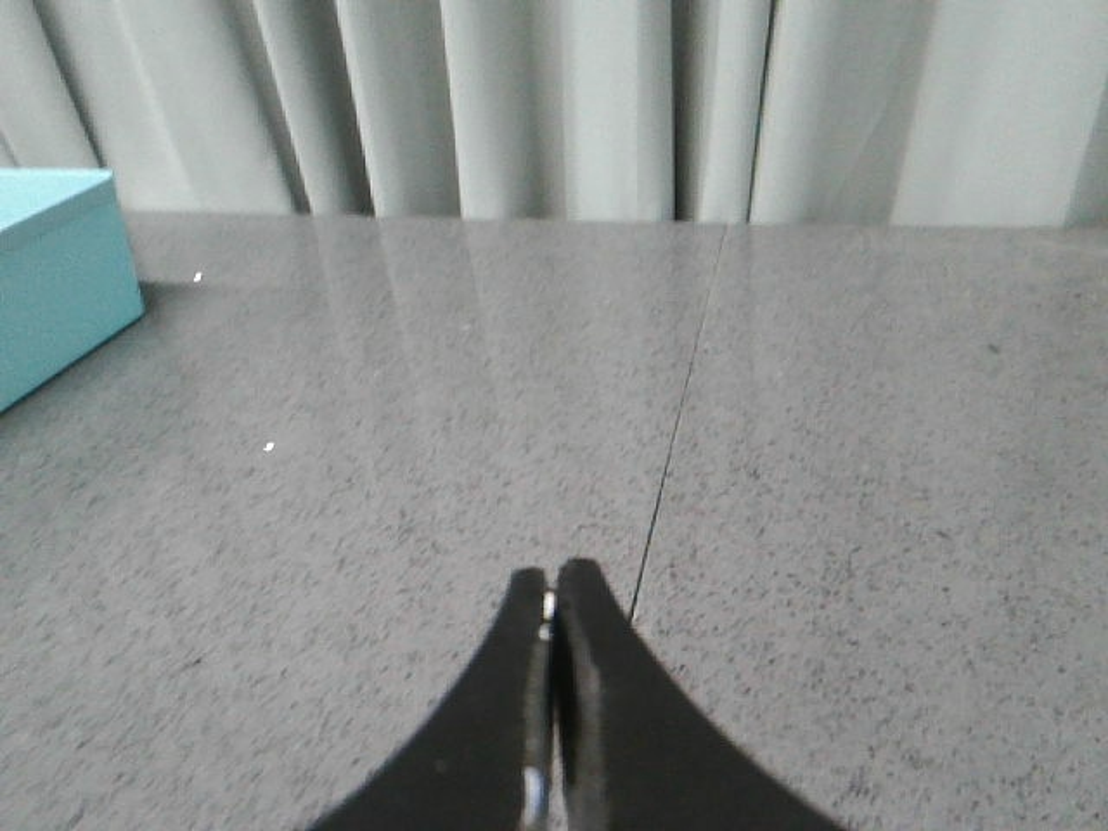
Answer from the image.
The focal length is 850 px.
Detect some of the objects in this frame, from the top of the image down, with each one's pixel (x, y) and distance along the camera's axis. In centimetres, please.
white curtain: [762, 111], 64.2 cm
light blue box: [68, 276], 55.1 cm

